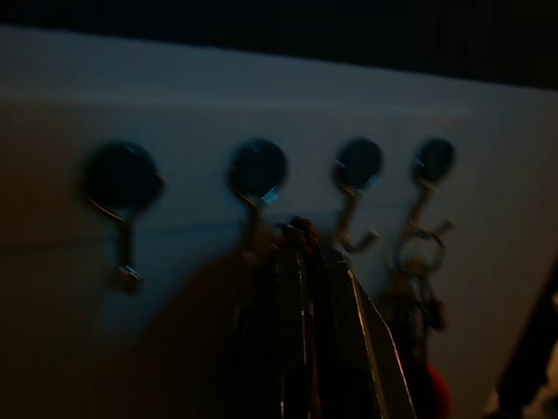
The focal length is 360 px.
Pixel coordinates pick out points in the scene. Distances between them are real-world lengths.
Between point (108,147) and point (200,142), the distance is 2.3 cm.
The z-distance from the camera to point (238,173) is 10.7 cm.
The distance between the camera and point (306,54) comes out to 10.9 cm.
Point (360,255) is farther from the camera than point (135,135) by 4.5 cm.
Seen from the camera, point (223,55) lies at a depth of 9.7 cm.
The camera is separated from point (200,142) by 9.8 cm.
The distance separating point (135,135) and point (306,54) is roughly 5.7 cm.
